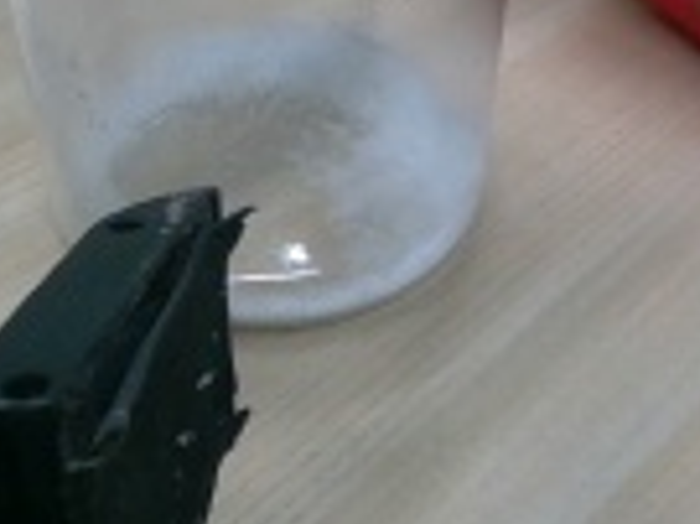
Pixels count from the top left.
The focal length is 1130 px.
<question>please estimate depth for the spot at 85,70
A. 8.2 cm
B. 16.1 cm</question>
<answer>B</answer>
<question>What's the distance to the spot at 85,132 from the camera position?
A. 31.1 cm
B. 17.0 cm
C. 5.1 cm
D. 9.3 cm</question>
<answer>B</answer>
<question>Which is at a greater distance from the camera, the spot at 18,386 or the spot at 438,365?
A. the spot at 18,386
B. the spot at 438,365</question>
<answer>B</answer>
<question>Say the depth of the spot at 44,319.
A. 8.0 cm
B. 13.0 cm</question>
<answer>A</answer>
<question>What's the camera depth reading for the spot at 85,417?
A. 12.9 cm
B. 7.2 cm
C. 4.0 cm
D. 23.0 cm</question>
<answer>B</answer>
<question>Is the spot at 562,12 nearer than 11 cm to the camera or not?
A. Yes
B. No</question>
<answer>B</answer>
